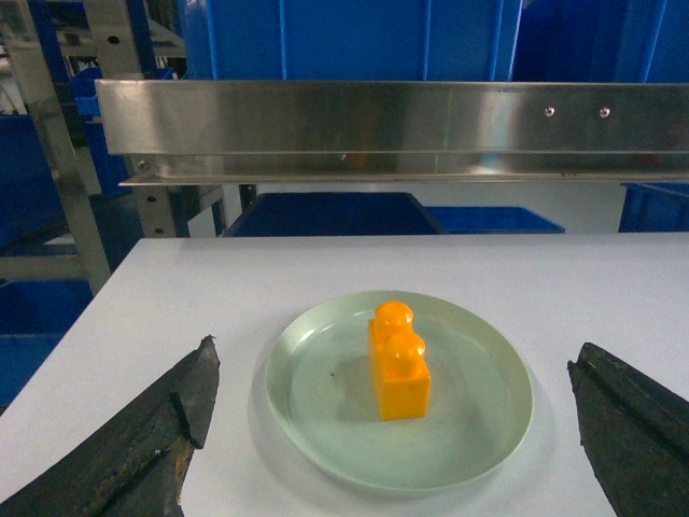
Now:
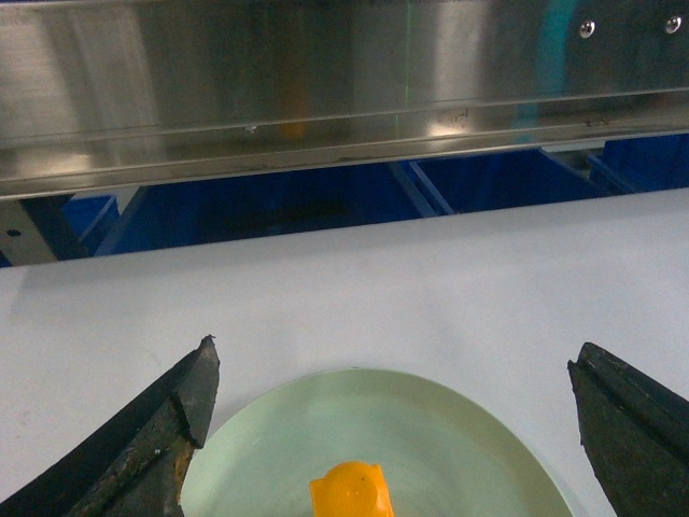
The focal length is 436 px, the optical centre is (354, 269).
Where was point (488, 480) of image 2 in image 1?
[473, 354]
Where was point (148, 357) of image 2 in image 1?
[264, 286]
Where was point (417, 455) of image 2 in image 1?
[430, 341]
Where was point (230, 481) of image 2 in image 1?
[318, 340]
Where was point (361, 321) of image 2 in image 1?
[401, 281]
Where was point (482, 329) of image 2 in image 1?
[481, 291]
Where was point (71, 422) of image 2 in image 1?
[220, 312]
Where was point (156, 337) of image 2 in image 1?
[269, 278]
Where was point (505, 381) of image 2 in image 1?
[492, 316]
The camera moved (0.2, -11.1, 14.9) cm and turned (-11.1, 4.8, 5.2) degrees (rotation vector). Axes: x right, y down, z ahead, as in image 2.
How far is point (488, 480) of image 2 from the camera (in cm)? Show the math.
Match in image 1: (473, 354)
Lens distortion: small
With the camera's turn undone = (473, 354) rotated by (11.1, -4.8, -5.2) degrees = (436, 259)
Shift in y = 259 - 480 = -221 px
Pixels from centre = 259 - 269 = -10 px
Depth = (focal length · move down - pixels from centre · move ahead) / shift = (436 · (-11.1) - (-10) · 14.9) / (-221) = (-4839.6 - (-149)) / (-221) = -4690.6 / (-221) = 21.2 cm
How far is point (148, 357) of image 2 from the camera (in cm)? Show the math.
Match in image 1: (264, 286)
Lens distortion: small
With the camera's turn undone = (264, 286) rotated by (11.1, -4.8, -5.2) degrees = (222, 211)
Shift in y = 211 - 357 = -146 px
Pixels from centre = 211 - 269 = -58 px
Depth = (focal length · move down - pixels from centre · move ahead) / shift = (436 · (-11.1) - (-58) · 14.9) / (-146) = (-4839.6 - (-864.2)) / (-146) = -3975.4 / (-146) = 27.2 cm
